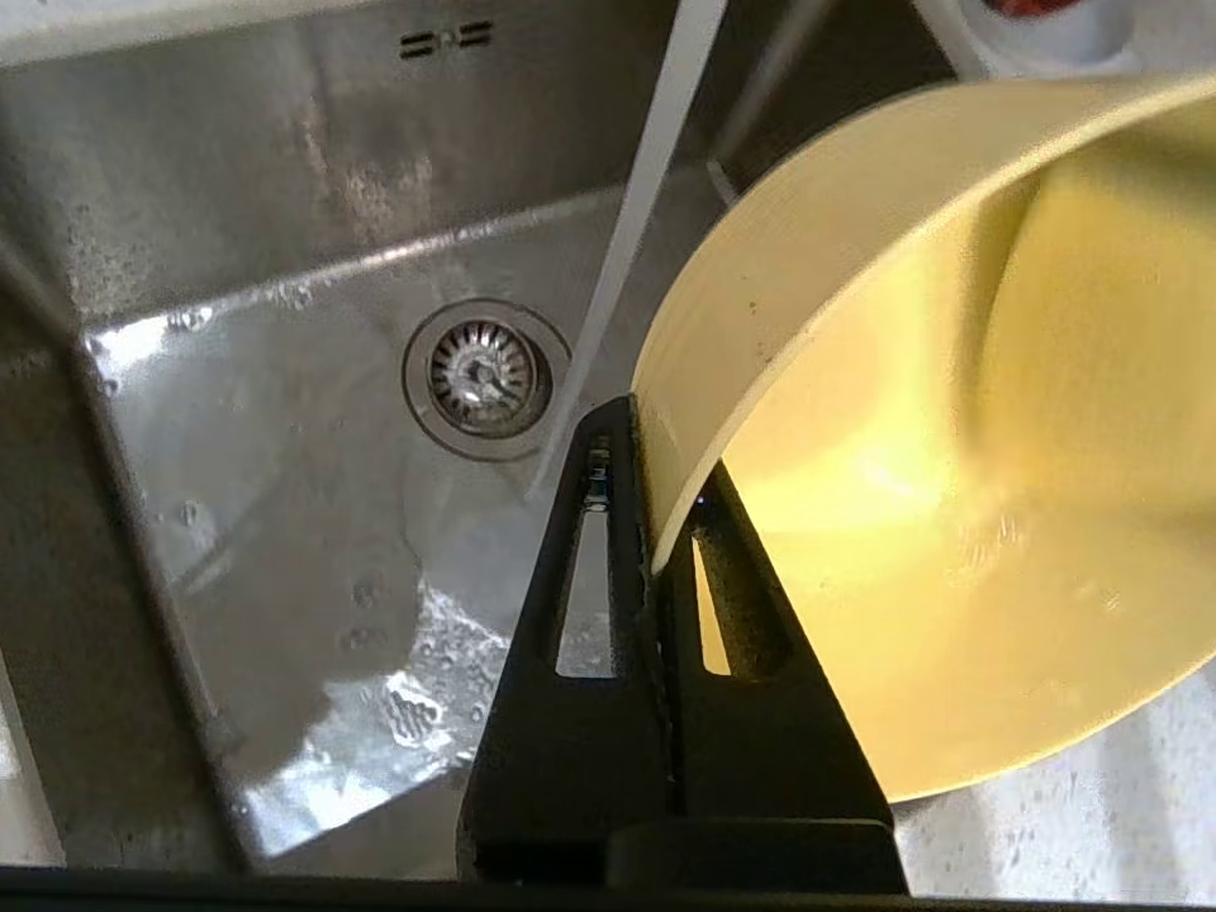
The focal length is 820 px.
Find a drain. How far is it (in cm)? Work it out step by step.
Location: (488, 356)
Edge pixels: (454, 451), (506, 301)
Span in the image = sqrt((506 - 454)**2 + (451 - 301)**2) = 159 px
Real span ~ 11.3 cm
Distance = focal length * real span / span in the image = 820 * 11.3 / 159 = 58.3 cm
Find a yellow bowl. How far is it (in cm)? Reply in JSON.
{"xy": [1006, 343], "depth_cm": 16.7}
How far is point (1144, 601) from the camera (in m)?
0.16
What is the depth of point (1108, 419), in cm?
16.0
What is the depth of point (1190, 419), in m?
0.15
